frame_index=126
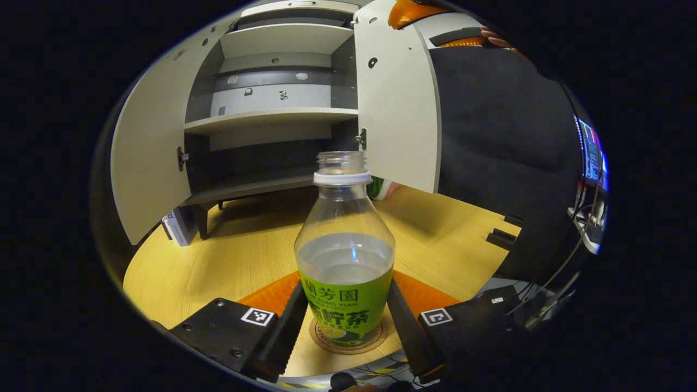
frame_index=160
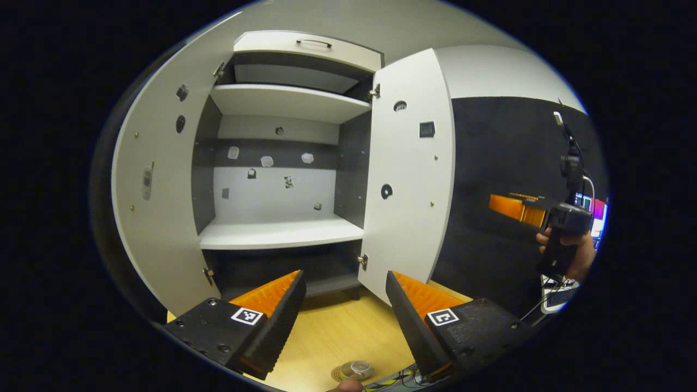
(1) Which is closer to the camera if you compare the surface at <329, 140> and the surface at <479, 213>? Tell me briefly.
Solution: That's the surface at <329, 140>.
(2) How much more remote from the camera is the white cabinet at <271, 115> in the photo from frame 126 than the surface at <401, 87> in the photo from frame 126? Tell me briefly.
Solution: Close to 0.08 meters.
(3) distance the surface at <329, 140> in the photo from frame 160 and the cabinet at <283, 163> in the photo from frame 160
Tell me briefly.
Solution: roughly 0.22 meters
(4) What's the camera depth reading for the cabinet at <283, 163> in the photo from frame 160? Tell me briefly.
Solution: About 0.61 meters.
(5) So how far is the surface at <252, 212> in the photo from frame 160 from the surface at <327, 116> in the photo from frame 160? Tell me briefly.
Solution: Estimated: 0.50 meters.
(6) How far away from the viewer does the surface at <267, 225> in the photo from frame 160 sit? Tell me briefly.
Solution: Roughly 0.50 meters.
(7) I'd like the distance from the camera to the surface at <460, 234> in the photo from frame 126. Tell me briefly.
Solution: 0.34 meters.
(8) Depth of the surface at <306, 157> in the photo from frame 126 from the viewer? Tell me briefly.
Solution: It's roughly 0.63 meters from the lens.
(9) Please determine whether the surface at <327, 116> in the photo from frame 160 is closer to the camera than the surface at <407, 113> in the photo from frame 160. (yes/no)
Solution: no
